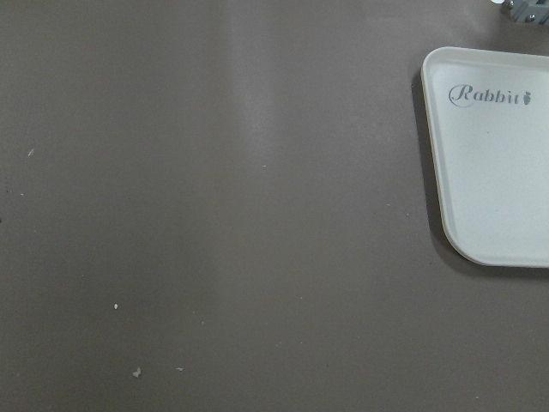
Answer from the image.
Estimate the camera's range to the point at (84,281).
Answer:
about 11.5 in
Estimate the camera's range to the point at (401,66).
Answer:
about 15.8 in
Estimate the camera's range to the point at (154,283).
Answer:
about 11.6 in
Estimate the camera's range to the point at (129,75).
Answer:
about 14.4 in
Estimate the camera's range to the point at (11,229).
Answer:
about 11.8 in
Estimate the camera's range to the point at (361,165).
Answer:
about 13.8 in
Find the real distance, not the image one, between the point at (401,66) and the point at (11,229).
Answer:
about 14.8 in
